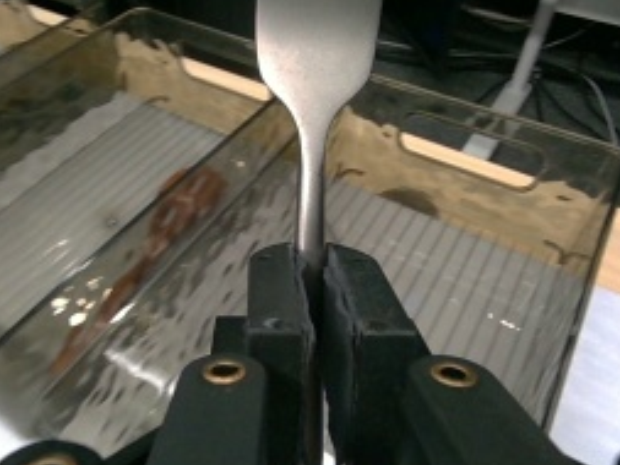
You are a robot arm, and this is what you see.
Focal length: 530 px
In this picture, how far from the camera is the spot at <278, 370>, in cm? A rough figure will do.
About 7 centimeters.
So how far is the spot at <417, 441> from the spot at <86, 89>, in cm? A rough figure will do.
About 40 centimeters.
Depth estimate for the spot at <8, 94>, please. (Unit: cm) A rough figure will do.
About 34 centimeters.
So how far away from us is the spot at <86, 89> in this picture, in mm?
About 399 millimeters.
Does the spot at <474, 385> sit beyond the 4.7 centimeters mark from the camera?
Yes.
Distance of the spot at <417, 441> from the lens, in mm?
About 69 millimeters.
